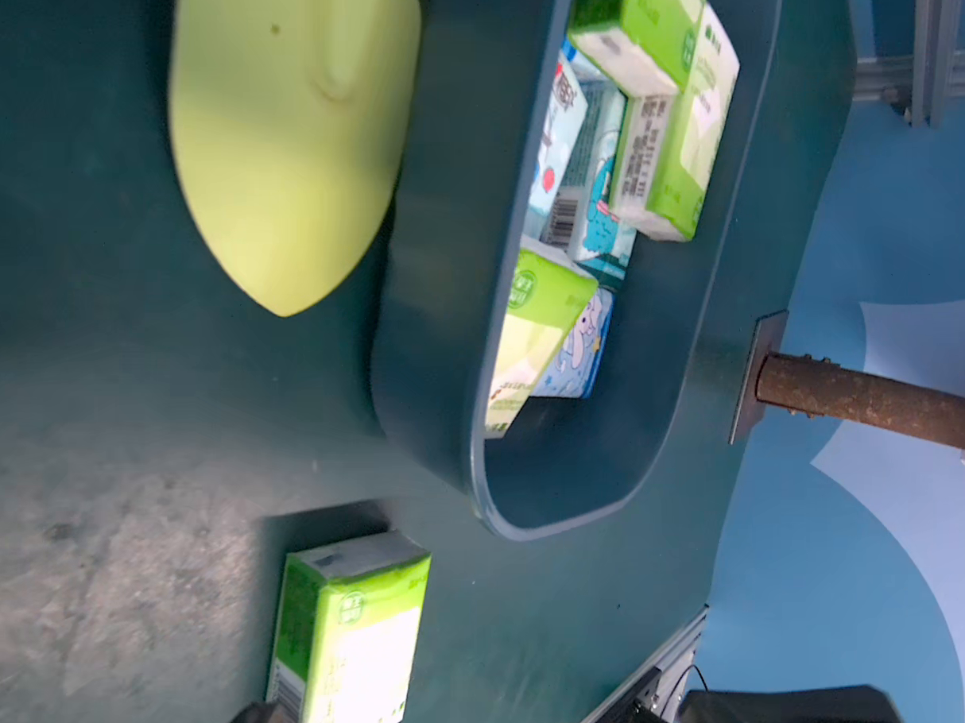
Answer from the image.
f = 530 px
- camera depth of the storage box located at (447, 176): 16.1 cm
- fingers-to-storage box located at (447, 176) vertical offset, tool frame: up by 7.1 cm
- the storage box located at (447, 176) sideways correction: left by 1.3 cm
